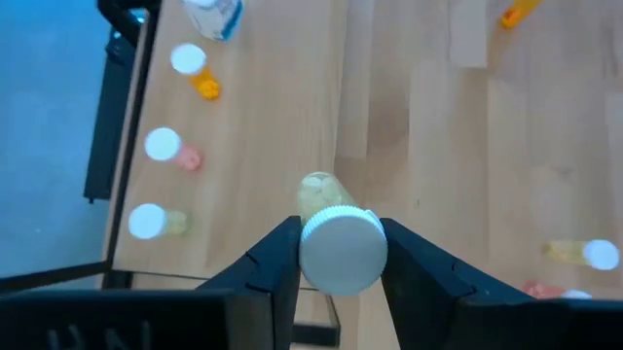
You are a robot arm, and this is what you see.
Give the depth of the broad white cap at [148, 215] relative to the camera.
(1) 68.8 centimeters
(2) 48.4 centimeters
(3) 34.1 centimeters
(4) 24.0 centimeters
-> 4
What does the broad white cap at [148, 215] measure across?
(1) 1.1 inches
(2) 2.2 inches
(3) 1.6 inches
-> 1
